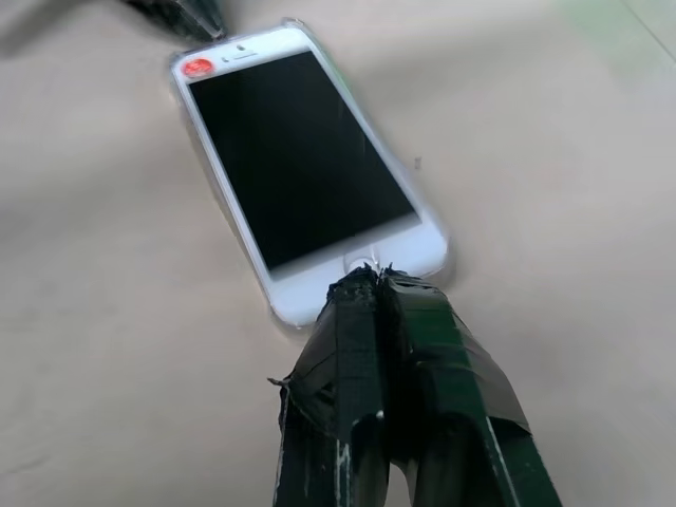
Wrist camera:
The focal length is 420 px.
the surface at (109, 318) z-depth	12.8cm
the surface at (187, 71) z-depth	16.2cm
the surface at (80, 269) z-depth	13.4cm
the surface at (394, 93) z-depth	16.5cm
